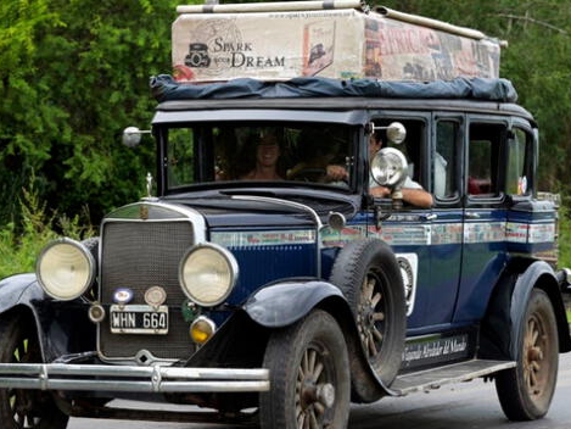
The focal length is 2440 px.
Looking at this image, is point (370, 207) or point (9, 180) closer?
point (370, 207)

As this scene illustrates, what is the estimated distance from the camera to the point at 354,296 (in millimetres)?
13059

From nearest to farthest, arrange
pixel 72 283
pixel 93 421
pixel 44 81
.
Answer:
pixel 72 283 < pixel 93 421 < pixel 44 81

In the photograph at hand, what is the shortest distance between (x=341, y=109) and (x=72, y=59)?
77.3 ft

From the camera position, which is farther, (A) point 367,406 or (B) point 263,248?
(A) point 367,406

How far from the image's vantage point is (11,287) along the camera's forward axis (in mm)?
13255

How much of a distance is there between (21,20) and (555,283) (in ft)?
61.8

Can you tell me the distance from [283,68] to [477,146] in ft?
7.98

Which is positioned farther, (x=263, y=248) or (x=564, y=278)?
(x=564, y=278)

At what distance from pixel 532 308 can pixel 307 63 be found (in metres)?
3.21

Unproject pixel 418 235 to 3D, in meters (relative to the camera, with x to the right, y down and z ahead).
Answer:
(0.81, 0.13, 14.94)

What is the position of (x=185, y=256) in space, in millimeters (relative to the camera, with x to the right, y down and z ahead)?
(-507, 213, 12385)

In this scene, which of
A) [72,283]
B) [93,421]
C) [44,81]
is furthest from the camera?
[44,81]

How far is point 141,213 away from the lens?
12925 millimetres

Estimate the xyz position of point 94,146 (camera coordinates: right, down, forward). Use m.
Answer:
(-2.97, -1.05, 37.87)

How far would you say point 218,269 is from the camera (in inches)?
488

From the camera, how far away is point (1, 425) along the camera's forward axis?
12.9m

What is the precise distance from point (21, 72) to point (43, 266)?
2242cm

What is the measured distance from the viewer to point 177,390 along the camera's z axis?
11762 mm

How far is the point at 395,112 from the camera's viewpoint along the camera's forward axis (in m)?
14.6

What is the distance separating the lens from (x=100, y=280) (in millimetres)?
13085

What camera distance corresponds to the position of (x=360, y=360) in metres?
13.2

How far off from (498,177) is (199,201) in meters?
3.58
